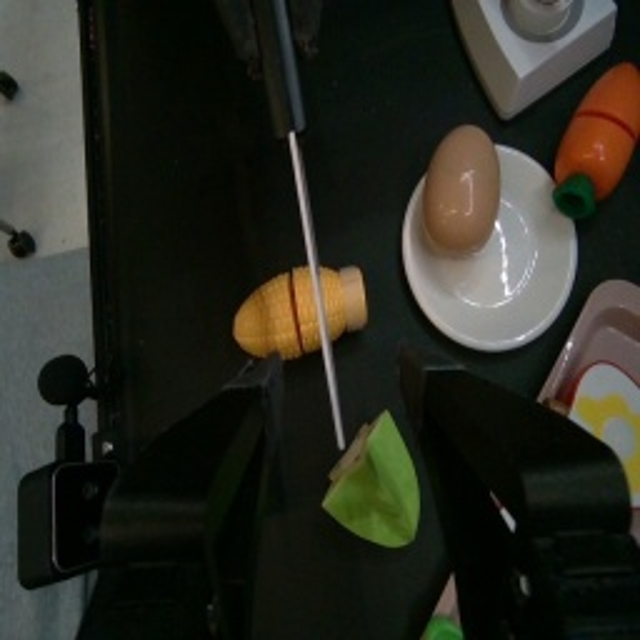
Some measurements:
Input: Which one is more in the foreground, the brown egg located at (x=456, y=186) or pixel (x=433, y=141)?
Output: Out of the brown egg located at (x=456, y=186) and pixel (x=433, y=141), closest to the camera is the brown egg located at (x=456, y=186).
Input: What's the camera's distance to the white plate located at (x=513, y=276)?
Output: The white plate located at (x=513, y=276) has a depth from the camera of 23.7 centimeters.
Input: Does the gap between the lens and pixel (x=53, y=293) exceed 30 centimeters?
Output: Yes.
